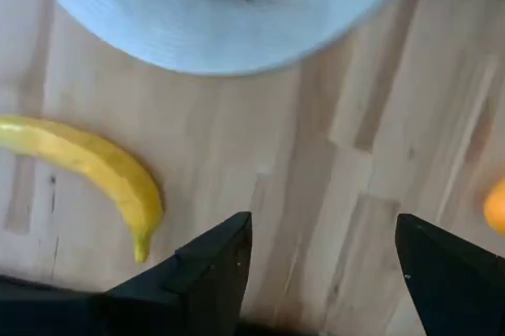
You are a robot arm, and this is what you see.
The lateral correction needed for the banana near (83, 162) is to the left.
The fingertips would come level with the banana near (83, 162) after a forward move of 175 millimetres.
